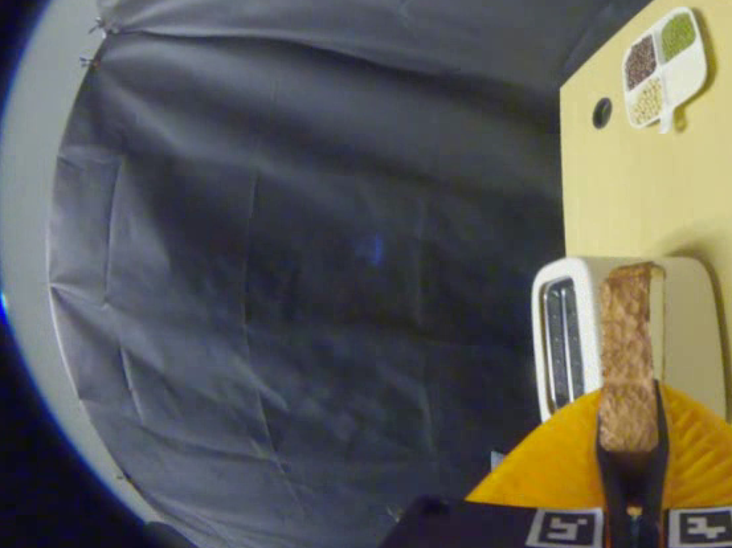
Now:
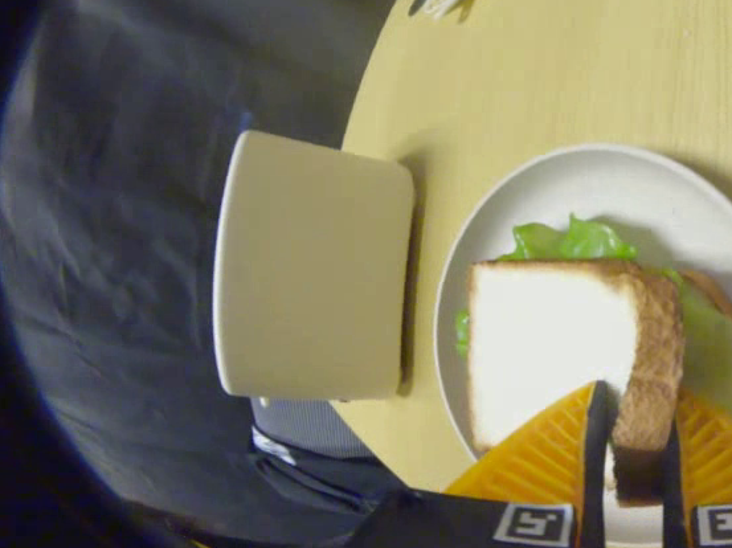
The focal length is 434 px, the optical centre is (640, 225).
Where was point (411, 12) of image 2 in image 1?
[597, 124]
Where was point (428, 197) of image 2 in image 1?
[723, 280]
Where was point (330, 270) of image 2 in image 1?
[677, 347]
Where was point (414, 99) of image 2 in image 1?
[663, 201]
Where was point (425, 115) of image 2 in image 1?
[683, 215]
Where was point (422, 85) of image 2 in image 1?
[666, 188]
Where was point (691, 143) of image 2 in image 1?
out of view
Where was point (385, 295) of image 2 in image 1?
[717, 357]
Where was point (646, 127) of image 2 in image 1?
out of view
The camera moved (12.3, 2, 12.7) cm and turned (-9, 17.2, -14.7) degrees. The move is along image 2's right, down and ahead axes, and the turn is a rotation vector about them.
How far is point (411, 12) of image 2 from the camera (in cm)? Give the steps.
In image 1: (597, 124)
Lens distortion: too large to triangulate
Estimated depth ≈ 49.0 cm
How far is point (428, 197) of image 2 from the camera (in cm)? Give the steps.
In image 1: (723, 280)
Lens distortion: too large to triangulate
Estimated depth ≈ 33.1 cm
